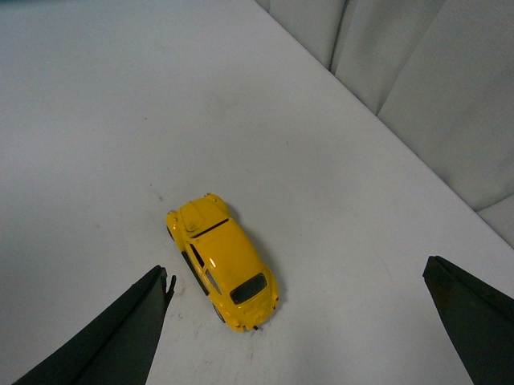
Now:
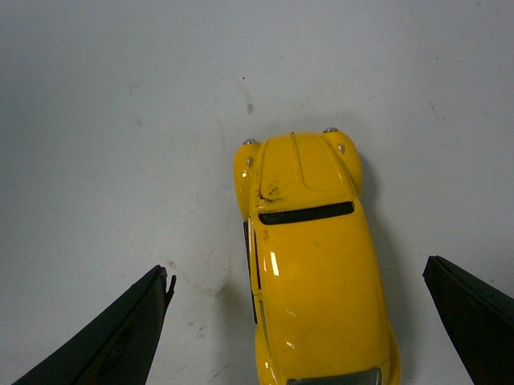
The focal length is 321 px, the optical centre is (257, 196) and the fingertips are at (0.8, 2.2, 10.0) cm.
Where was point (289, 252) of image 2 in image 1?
[209, 242]
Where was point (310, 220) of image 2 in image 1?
[213, 229]
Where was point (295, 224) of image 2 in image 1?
[207, 232]
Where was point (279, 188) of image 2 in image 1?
[194, 224]
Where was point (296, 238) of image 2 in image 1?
[210, 237]
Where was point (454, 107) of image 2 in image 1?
[258, 169]
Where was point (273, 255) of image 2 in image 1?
[203, 246]
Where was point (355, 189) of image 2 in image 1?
[227, 214]
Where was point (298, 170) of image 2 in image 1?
[199, 214]
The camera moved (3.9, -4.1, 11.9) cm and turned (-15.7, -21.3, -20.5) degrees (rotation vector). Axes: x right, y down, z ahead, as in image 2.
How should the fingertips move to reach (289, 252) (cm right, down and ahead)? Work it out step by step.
In image 1: (209, 242)
Lens distortion: small
Without the rotation = (209, 242) rotated by (15.7, 21.3, 20.5) degrees = (331, 156)
Shift in y = 156 - 252 = -96 px
Pixels from centre = 156 - 196 = -40 px
Depth = (focal length × move down - pixels from centre × move ahead) / shift = (321 × (-4.1) - (-40) × 11.9) / (-96) = (-1316.1 - (-476)) / (-96) = -840.1 / (-96) = 8.8 cm
Right of the camera = (x - centre x) × depth / focal length = (289 - 257) × 8.8 / 321 = 0.9 cm
Down from the camera = (y - centre y) × depth / focal length = (252 - 196) × 8.8 / 321 = 1.5 cm
Offset = (right, down, depth) - fingertips = (0.9, 1.5, 8.8) - (0.8, 2.2, 10.0) = (0.1, -0.7, -1.2) cm
Between the fingers? maybe
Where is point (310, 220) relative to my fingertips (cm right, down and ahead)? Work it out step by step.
In image 1: (213, 229)
Lens distortion: small
Without the rotation = (213, 229) rotated by (15.7, 21.3, 20.5) degrees = (340, 145)
Shift in y = 145 - 220 = -75 px
Pixels from centre = 145 - 196 = -51 px
Depth = (focal length × move down - pixels from centre × move ahead) / shift = (321 × (-4.1) - (-51) × 11.9) / (-75) = (-1316.1 - (-606.9)) / (-75) = -709.2 / (-75) = 9.5 cm
Right of the camera = (x - centre x) × depth / focal length = (310 - 257) × 9.5 / 321 = 1.6 cm
Down from the camera = (y - centre y) × depth / focal length = (220 - 196) × 9.5 / 321 = 0.7 cm
Offset = (right, down, depth) - fingertips = (1.6, 0.7, 9.5) - (0.8, 2.2, 10.0) = (0.8, -1.5, -0.5) cm
Between the fingers? maybe
